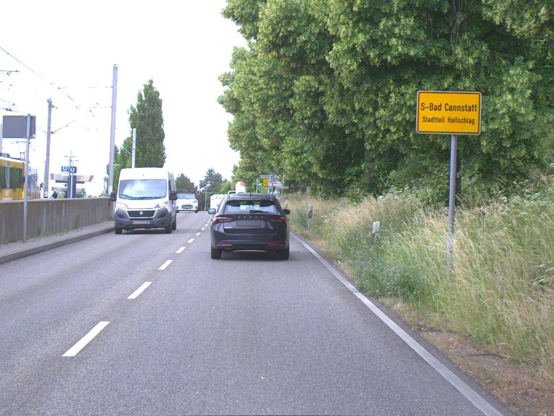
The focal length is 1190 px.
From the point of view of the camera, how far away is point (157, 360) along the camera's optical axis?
10.7 metres

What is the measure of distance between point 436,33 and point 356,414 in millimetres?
15253

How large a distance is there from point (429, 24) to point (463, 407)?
18.3 meters

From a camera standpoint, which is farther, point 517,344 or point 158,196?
point 158,196

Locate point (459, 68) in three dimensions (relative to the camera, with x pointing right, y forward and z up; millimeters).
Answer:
(3482, 22658, 2636)

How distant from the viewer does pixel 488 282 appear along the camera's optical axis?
15.7 m

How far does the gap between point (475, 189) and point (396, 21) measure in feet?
16.8

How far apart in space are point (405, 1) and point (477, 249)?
6910 millimetres

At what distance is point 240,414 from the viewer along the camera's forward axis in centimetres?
818

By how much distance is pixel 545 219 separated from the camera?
19021mm

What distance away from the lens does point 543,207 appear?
834 inches

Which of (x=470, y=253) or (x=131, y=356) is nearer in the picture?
(x=131, y=356)

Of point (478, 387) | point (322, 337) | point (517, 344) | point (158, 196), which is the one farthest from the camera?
point (158, 196)

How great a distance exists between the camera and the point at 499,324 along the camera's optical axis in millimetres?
12696

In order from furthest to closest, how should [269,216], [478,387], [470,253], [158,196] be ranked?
[158,196], [269,216], [470,253], [478,387]

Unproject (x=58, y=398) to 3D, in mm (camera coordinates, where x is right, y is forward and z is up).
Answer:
(-1607, 8704, -1387)

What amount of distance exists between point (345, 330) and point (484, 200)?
11.2 metres

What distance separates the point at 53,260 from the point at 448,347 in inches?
602

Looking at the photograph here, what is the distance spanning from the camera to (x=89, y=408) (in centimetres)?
834

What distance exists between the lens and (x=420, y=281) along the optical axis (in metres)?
17.1

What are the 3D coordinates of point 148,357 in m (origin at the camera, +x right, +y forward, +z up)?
(-1.20, 11.10, -1.39)

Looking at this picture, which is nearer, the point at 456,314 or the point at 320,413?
the point at 320,413

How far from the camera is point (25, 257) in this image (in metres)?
26.2
